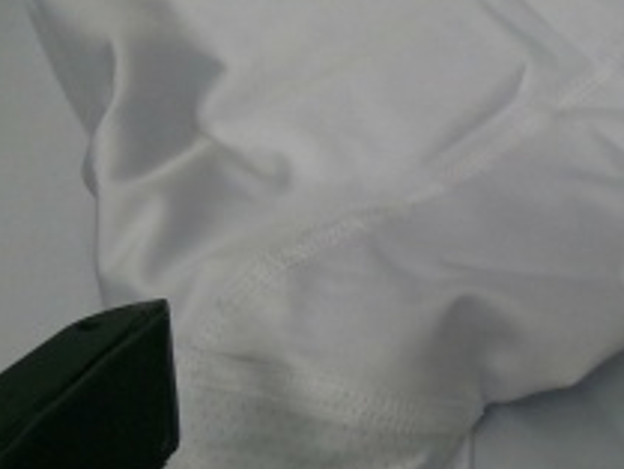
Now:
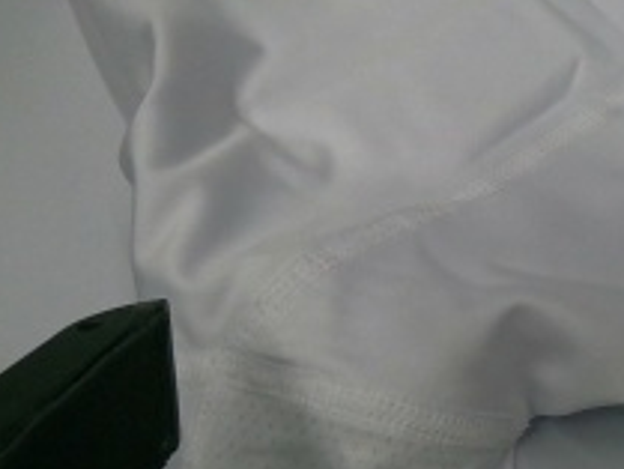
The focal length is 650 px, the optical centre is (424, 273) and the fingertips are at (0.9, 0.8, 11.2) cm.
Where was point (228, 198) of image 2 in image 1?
[188, 207]
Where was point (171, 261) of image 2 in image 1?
[134, 269]
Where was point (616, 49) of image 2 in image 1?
[561, 55]
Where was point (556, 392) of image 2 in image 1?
[506, 379]
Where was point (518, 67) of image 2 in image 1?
[467, 75]
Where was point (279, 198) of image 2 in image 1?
[238, 205]
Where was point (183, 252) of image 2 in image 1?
[145, 260]
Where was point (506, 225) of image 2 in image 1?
[456, 223]
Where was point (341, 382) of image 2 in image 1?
[299, 375]
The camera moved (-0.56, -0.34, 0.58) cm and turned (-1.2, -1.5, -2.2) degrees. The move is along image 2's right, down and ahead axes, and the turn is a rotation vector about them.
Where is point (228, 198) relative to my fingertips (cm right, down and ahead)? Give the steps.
Same point in image 1: (188, 207)
Lens distortion: small
With the camera's turn undone = (188, 207) rotated by (1.2, 1.5, 2.2) degrees = (209, 185)
Parallax in x = 209 - 228 = -19 px
Pixels from centre = 209 - 424 = -215 px
Depth = (focal length × move right - pixels from centre × move ahead) / parallax = (650 × (-0.56) - (-215) × 0.58) / (-19) = (-364 - (-124.7)) / (-19) = -239.3 / (-19) = 12.6 cm
Right of the camera = (x - centre x) × depth / focal length = (228 - 424) × 12.6 / 650 = -3.8 cm
Down from the camera = (y - centre y) × depth / focal length = (198 - 273) × 12.6 / 650 = -1.5 cm
From the fingertips = (right, down, depth) - fingertips = (-3.8, -1.5, 12.6) - (0.9, 0.8, 11.2) = (-4.7, -2.3, 1.4) cm
Is that point where the fingertips would close? no
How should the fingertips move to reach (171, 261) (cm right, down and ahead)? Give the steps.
Same point in image 1: (134, 269)
Lens distortion: small
With the camera's turn undone = (134, 269) rotated by (1.2, 1.5, 2.2) degrees = (155, 245)
Parallax in x = 155 - 171 = -16 px
Pixels from centre = 155 - 424 = -269 px
Depth = (focal length × move right - pixels from centre × move ahead) / parallax = (650 × (-0.56) - (-269) × 0.58) / (-16) = (-364 - (-156.02)) / (-16) = -207.98 / (-16) = 13.0 cm
Right of the camera = (x - centre x) × depth / focal length = (171 - 424) × 13.0 / 650 = -5.1 cm
Down from the camera = (y - centre y) × depth / focal length = (261 - 273) × 13.0 / 650 = -0.2 cm
From the fingertips = (right, down, depth) - fingertips = (-5.1, -0.2, 13.0) - (0.9, 0.8, 11.2) = (-6.0, -1.0, 1.8) cm
Is that point where the fingertips would close? no
